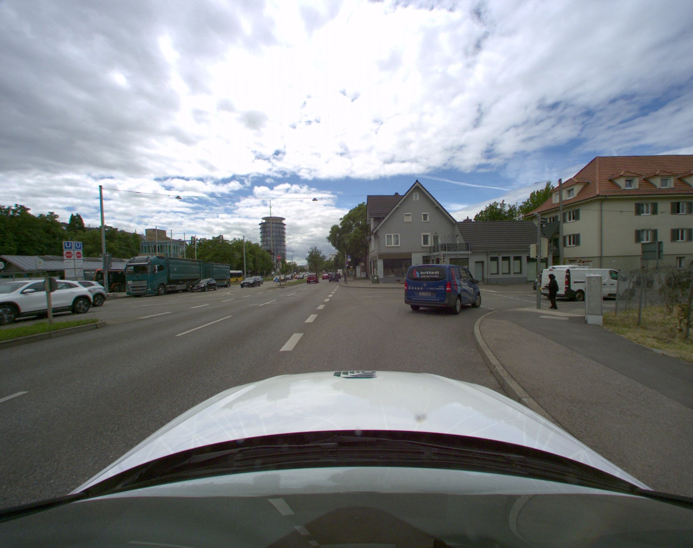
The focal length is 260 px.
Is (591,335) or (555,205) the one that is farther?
(555,205)

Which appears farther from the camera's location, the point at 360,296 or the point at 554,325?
the point at 360,296

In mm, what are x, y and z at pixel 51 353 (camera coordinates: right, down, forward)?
(-5949, 1588, 5149)

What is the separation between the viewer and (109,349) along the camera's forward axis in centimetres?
537

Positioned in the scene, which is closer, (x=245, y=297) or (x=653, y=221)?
(x=245, y=297)

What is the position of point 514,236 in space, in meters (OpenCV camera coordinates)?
(18.13, -3.93, 28.79)

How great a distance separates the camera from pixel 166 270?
26.4 metres

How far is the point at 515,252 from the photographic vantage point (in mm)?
27313

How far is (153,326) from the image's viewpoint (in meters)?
7.79

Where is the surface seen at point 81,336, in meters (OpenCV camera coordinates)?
(-6.81, 1.60, 6.54)

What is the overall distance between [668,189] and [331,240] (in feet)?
146

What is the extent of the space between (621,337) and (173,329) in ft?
35.2

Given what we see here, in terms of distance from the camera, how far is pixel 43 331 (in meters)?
6.43

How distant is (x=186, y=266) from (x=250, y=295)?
597 inches

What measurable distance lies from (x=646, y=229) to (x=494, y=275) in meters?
17.1

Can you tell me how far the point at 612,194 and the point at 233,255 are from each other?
259 ft

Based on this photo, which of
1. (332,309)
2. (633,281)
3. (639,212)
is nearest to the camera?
(633,281)

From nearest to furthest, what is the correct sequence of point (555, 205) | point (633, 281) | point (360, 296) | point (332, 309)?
point (633, 281), point (332, 309), point (360, 296), point (555, 205)

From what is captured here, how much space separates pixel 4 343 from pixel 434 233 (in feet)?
104

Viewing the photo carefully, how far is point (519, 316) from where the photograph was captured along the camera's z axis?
27.3ft

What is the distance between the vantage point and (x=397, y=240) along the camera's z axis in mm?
31600

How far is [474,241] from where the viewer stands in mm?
28385

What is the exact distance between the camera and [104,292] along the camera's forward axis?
13.1 meters
